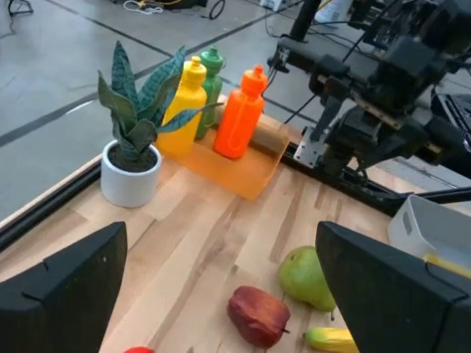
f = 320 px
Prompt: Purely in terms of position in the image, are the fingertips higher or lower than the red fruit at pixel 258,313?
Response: The fingertips are higher in the image.

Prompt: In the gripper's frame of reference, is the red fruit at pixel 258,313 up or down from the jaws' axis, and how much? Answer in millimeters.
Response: The TCP, moving up or down in the gripper frame to center on the red fruit at pixel 258,313, needs to go 233 millimeters down.

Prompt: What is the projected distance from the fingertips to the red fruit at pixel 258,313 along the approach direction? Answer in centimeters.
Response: Moving straight along its axis, the tool tip reaches the level of the red fruit at pixel 258,313 after 21.3 centimeters.

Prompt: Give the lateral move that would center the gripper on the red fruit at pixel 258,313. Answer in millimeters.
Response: Centering the tool tip on the red fruit at pixel 258,313 calls for a sideways translation of 67 millimeters to the right.

